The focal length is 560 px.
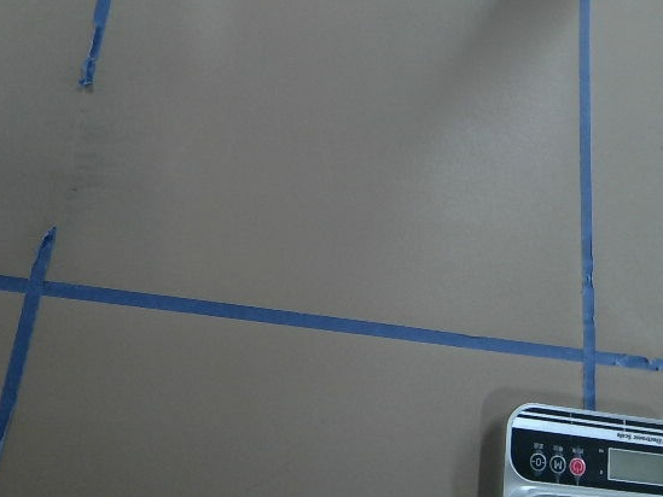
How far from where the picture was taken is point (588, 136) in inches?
18.55

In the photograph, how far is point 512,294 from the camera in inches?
16.83

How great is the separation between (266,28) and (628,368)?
387 millimetres

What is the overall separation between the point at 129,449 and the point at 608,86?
0.475 metres

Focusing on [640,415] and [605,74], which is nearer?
[640,415]

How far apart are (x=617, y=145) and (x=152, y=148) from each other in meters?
0.378

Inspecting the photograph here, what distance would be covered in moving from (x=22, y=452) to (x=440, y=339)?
285mm

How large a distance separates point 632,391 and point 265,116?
13.76 inches

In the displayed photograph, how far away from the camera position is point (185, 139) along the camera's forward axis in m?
0.413

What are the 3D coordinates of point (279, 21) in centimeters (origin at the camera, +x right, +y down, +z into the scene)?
(-4.1, -18.1, 44.8)

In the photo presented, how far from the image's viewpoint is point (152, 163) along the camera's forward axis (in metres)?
0.405

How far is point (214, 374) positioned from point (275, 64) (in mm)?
239

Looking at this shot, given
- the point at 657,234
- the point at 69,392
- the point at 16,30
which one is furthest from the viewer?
the point at 657,234

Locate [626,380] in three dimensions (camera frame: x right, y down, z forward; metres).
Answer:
(0.225, 0.101, 0.426)

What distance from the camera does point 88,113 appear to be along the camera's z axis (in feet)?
1.332

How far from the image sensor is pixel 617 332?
43.5 centimetres

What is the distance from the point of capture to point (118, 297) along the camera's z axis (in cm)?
38.0

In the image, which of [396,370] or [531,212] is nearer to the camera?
[396,370]

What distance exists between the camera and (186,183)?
40.6cm

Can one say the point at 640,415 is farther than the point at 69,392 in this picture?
Yes

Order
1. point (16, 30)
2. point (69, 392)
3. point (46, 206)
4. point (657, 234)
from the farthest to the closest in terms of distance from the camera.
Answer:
point (657, 234) > point (16, 30) > point (46, 206) > point (69, 392)

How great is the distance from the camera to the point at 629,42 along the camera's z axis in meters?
0.501

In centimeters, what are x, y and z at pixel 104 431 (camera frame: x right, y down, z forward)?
(-14.5, 11.7, 36.0)
